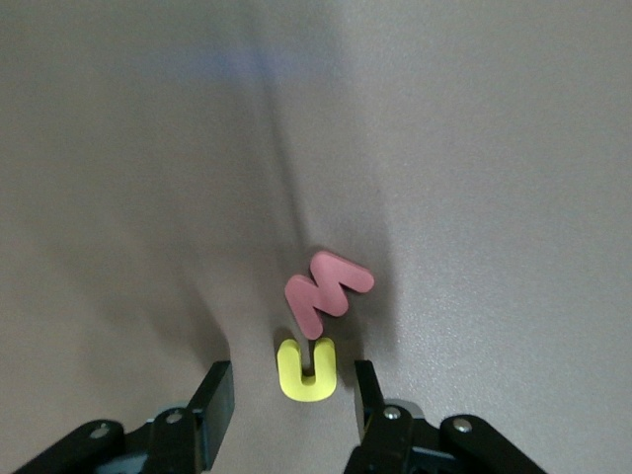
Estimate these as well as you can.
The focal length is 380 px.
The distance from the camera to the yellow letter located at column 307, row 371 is 16.0 centimeters.
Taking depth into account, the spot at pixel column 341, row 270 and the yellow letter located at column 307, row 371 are 4.7 centimeters apart.
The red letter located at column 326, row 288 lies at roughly 15.0 centimeters from the camera.
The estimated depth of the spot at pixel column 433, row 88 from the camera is 14.6 centimeters.
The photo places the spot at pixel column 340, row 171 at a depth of 15.1 centimeters.
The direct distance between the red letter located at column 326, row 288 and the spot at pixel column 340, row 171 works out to 4.7 centimeters.
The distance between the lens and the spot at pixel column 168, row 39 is 14.6 centimeters.
